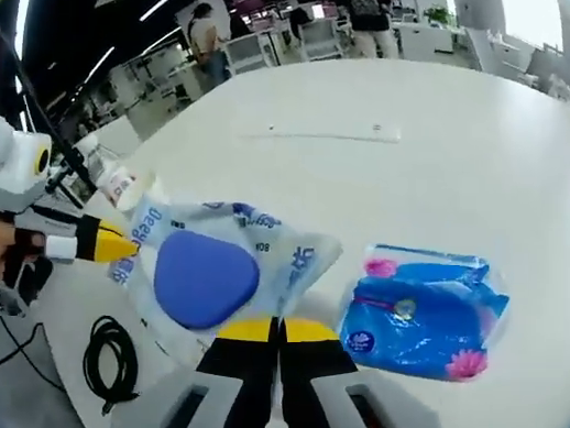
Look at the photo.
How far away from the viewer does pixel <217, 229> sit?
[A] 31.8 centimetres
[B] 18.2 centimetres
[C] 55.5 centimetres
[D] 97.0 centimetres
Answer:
B
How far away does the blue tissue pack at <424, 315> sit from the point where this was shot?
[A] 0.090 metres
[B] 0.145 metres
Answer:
B
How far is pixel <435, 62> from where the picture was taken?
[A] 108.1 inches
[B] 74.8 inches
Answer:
B
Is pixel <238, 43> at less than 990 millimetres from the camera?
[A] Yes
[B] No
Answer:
B
